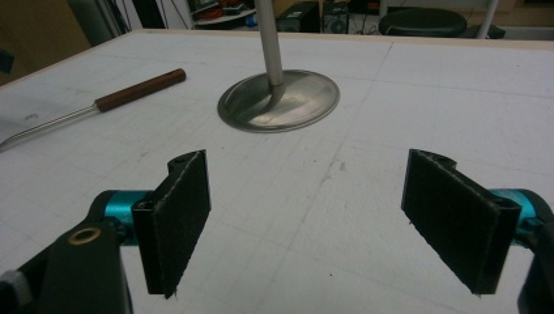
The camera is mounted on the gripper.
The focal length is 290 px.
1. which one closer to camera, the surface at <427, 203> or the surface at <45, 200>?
surface at <427, 203>
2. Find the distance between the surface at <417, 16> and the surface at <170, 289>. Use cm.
136.4
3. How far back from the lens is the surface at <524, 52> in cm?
35.7
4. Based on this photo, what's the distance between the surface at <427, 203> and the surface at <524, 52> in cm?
40.2
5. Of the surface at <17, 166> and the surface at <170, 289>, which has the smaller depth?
surface at <170, 289>
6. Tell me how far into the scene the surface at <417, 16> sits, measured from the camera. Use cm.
114.2
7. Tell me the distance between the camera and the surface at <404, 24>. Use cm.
108.2
